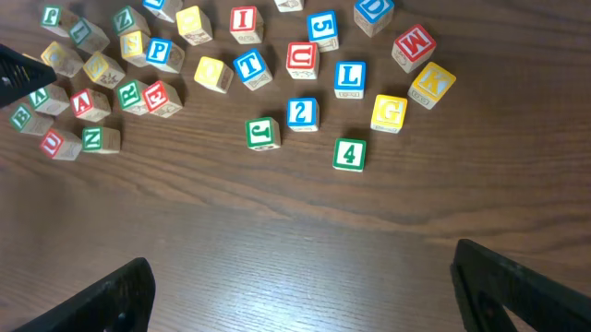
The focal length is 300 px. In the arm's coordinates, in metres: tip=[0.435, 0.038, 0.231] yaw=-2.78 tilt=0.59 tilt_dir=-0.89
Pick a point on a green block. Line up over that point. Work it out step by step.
Green block: at (349, 148)
Spot straight below the gripper: (338, 225)
Gap right in the picture ≈ 0.014 m
Gap up in the picture ≈ 0.079 m
Picture right, in the arm's axes = (cos(yaw), sin(yaw)) = (cos(-2.78), sin(-2.78)) = (-0.935, -0.354)
Picture up, in the arm's axes = (-sin(yaw), cos(yaw)) = (0.354, -0.935)
Move = gap right × picture right + gap up × picture up = 0.014 × (-0.935, -0.354) + 0.079 × (0.354, -0.935) = (0.015, -0.079) m
Goal = tip + move = (0.435, 0.038) + (0.015, -0.079) = (0.450, -0.041) m
Distance to move = √(0.015² + (-0.079)²) = 0.080 m
Lined up to begin with (within 0.02 m)? 0.080 ≥ 0.02, so no
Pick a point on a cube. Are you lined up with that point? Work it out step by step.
Cube: at (263, 136)
Spot straight below the gripper: (338, 225)
Gap right in the picture ≈ -0.077 m
Gap up in the picture ≈ 0.093 m
Picture right, in the arm's axes = (cos(yaw), sin(yaw)) = (cos(-2.78), sin(-2.78)) = (-0.935, -0.354)
Picture up, in the arm's axes = (-sin(yaw), cos(yaw)) = (0.354, -0.935)
Move = gap right × picture right + gap up × picture up = -0.077 × (-0.935, -0.354) + 0.093 × (0.354, -0.935) = (0.105, -0.060) m
Goal = tip + move = (0.435, 0.038) + (0.105, -0.060) = (0.540, -0.022) m
Distance to move = √(0.105² + (-0.060)²) = 0.121 m
Lined up (within 0.02 m)? 0.121 ≥ 0.02, so no
